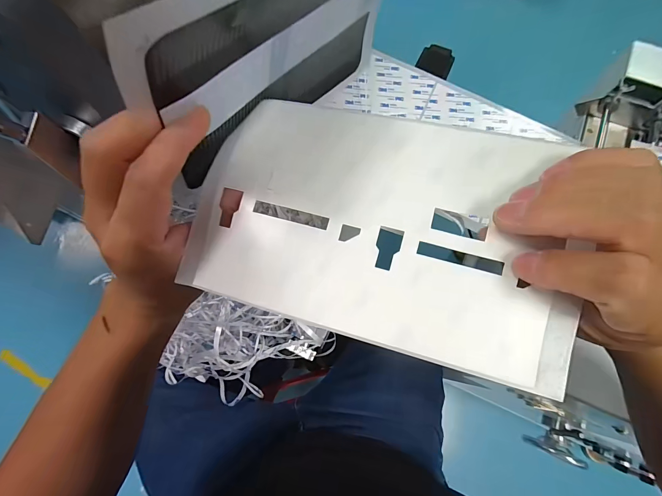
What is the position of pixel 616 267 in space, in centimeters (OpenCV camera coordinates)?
(10.7, 0.7, 11.9)

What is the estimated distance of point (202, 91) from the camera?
5.85 inches

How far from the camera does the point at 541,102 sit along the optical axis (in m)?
1.448

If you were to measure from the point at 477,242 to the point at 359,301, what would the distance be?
6.9 centimetres

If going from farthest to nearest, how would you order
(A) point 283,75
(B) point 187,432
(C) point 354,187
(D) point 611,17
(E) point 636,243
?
(D) point 611,17
(B) point 187,432
(A) point 283,75
(C) point 354,187
(E) point 636,243

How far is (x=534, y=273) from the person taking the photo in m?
0.146

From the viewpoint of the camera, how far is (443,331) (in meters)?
0.160

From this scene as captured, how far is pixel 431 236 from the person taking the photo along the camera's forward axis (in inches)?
6.55

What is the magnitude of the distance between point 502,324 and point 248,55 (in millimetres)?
187

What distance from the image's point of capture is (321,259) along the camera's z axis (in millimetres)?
170

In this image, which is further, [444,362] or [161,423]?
[161,423]

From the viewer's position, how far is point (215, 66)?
0.146 meters

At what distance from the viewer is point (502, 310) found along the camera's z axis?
15.9cm

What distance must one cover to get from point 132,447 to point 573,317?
0.331 meters

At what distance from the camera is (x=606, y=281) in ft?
0.397

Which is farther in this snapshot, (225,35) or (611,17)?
(611,17)

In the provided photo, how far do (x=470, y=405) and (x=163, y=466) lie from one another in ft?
1.836

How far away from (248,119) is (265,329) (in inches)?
16.05

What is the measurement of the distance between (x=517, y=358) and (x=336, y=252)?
0.341 feet

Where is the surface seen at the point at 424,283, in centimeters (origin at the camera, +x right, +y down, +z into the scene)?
(4.9, 1.8, 16.4)

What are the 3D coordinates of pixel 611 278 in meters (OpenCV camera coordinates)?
(0.106, 0.012, 0.120)

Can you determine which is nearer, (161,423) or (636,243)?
(636,243)

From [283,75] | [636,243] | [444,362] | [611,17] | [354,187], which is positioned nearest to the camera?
[636,243]
